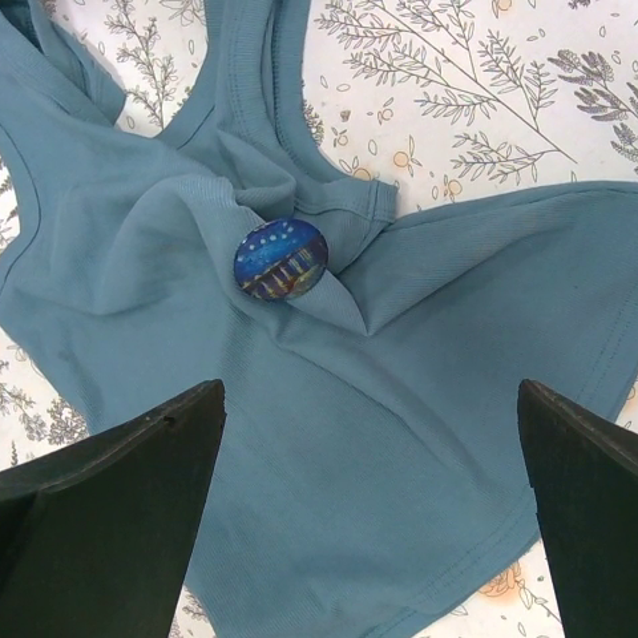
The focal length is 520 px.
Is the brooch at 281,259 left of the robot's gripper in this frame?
yes
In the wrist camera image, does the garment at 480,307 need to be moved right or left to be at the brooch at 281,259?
left
